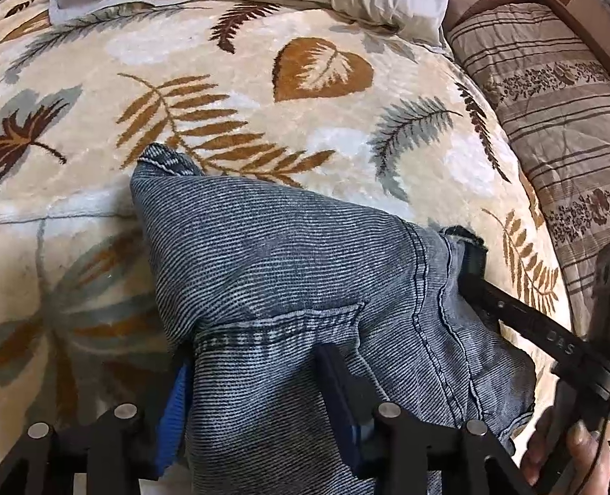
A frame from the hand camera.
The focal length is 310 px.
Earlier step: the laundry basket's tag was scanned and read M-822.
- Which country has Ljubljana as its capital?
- Slovenia
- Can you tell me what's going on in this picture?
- A denim-like garment with fine stripes lies on a leaf-patterned blanket, with black gripper parts in front and a person's fingers at the right edge.
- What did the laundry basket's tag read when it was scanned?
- M-822
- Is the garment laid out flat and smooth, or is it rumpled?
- It is rumpled, with visible creases and folds.
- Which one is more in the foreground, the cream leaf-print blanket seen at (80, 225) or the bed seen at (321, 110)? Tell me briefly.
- Should be the cream leaf-print blanket.
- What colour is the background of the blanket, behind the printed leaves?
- Cream
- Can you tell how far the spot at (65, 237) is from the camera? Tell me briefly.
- Depth: 0.134 m.
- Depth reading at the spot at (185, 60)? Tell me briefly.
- Approximately 0.230 m.
